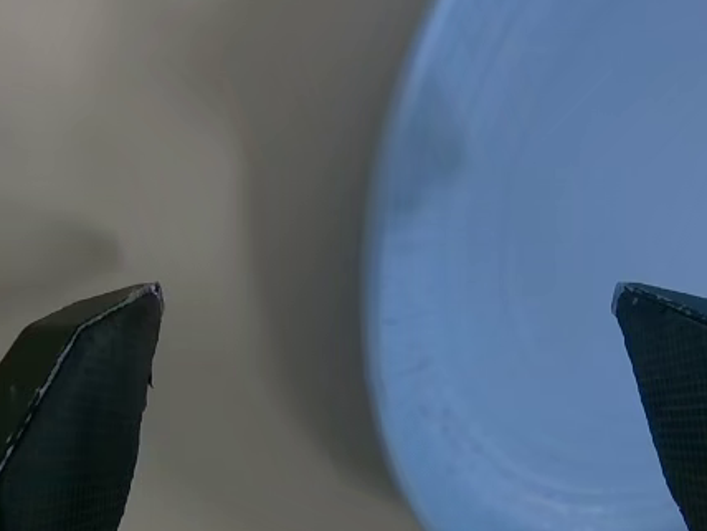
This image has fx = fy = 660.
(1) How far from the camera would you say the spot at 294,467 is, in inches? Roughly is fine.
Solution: 5 in
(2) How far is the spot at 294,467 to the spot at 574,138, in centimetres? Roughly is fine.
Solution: 8 cm
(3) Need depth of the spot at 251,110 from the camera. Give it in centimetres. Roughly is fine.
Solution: 11 cm
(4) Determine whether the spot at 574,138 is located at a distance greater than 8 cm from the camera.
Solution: yes
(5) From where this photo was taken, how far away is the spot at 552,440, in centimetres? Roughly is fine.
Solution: 15 cm
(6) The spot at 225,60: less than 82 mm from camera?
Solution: no
